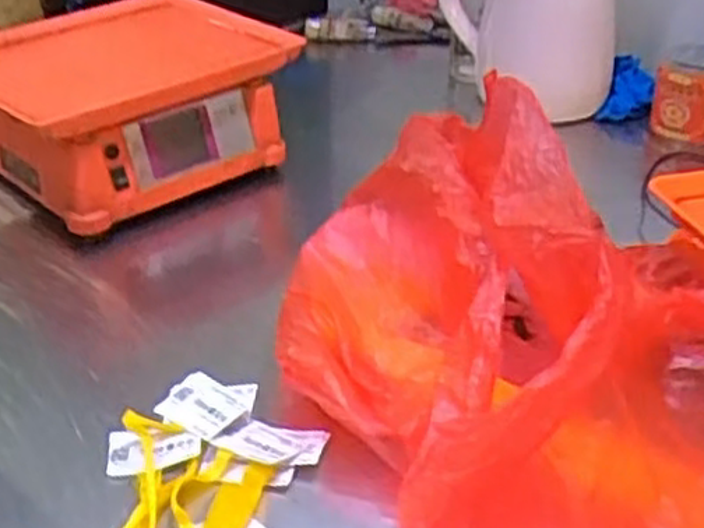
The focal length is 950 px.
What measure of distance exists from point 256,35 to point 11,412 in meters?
0.528

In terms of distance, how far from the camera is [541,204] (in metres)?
0.572

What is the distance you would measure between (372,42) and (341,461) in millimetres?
948

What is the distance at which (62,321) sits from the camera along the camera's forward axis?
0.768 metres

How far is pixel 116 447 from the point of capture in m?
0.629

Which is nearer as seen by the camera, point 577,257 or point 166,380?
point 577,257

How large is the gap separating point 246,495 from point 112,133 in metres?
0.418

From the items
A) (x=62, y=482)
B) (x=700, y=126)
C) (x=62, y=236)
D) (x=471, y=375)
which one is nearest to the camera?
(x=471, y=375)

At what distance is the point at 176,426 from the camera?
64.2 centimetres

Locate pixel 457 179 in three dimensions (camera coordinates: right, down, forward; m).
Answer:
(0.074, -0.059, 0.665)

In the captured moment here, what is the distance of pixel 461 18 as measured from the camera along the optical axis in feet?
3.965

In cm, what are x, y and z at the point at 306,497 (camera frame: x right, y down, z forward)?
(-2.9, 14.8, 60.2)

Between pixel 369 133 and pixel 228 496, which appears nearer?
pixel 228 496

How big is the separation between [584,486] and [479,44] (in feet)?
2.764

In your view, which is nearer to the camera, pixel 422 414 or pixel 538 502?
pixel 538 502

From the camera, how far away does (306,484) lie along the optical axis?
610 millimetres

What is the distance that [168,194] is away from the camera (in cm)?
92.9

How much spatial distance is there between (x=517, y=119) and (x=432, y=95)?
0.673 m

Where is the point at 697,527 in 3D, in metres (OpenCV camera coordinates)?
(0.179, 0.136, 0.497)

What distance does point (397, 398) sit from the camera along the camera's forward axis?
0.620m

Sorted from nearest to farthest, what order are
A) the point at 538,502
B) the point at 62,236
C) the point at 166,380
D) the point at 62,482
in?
the point at 538,502
the point at 62,482
the point at 166,380
the point at 62,236

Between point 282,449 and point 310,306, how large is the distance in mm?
110

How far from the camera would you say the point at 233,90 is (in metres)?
0.959
